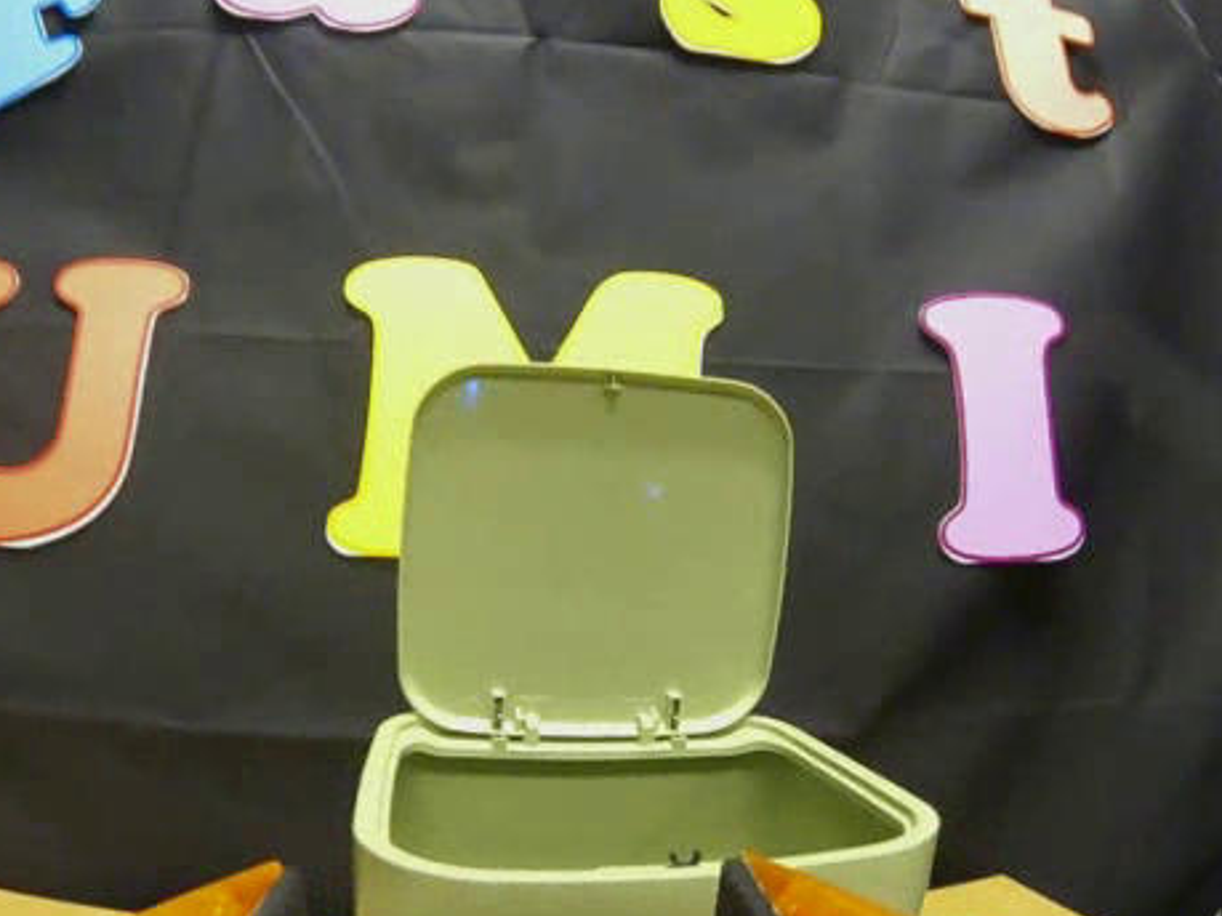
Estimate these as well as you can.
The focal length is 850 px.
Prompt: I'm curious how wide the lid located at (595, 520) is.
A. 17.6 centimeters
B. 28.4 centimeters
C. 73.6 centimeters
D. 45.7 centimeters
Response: A

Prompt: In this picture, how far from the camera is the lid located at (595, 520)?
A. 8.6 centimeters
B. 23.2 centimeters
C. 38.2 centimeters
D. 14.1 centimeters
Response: C

